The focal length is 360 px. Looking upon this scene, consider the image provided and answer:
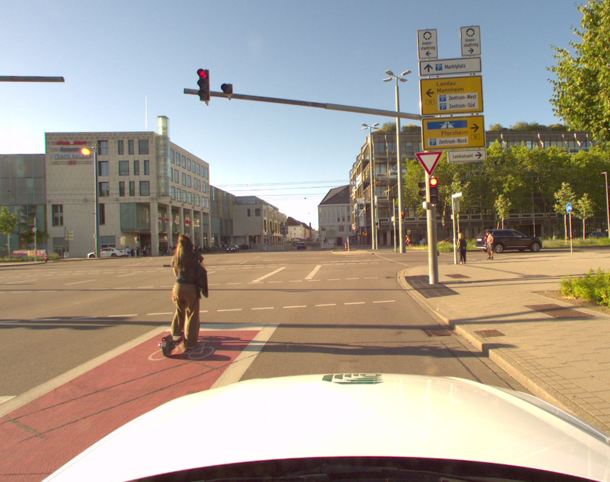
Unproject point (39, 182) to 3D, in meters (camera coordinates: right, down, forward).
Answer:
(-43.50, -9.67, 66.10)

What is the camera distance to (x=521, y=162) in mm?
53629

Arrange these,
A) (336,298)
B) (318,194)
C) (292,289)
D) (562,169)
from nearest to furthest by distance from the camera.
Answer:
1. (336,298)
2. (292,289)
3. (318,194)
4. (562,169)

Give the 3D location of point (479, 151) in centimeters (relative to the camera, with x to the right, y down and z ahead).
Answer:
(535, -270, 1042)

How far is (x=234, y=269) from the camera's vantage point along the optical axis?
62.9 feet

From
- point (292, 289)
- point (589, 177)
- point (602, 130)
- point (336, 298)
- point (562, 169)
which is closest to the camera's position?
point (602, 130)

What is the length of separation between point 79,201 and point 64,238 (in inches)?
289

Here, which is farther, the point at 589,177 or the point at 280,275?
the point at 589,177

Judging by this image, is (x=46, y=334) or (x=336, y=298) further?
(x=336, y=298)

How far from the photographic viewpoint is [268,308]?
8072mm

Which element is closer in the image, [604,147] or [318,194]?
[604,147]

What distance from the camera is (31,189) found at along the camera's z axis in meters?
66.1

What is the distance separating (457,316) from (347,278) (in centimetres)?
688

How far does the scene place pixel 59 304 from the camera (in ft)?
31.9

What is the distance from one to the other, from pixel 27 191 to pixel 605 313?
79.3 m

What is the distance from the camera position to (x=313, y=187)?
37.3 m

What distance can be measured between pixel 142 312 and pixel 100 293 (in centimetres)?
432

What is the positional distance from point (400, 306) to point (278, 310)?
2629 mm

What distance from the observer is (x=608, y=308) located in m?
5.88

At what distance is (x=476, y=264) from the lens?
1645 cm

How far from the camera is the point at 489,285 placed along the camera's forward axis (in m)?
9.57

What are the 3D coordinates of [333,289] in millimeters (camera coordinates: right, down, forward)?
(923, 1404, 10690)

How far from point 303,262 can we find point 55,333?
16529mm
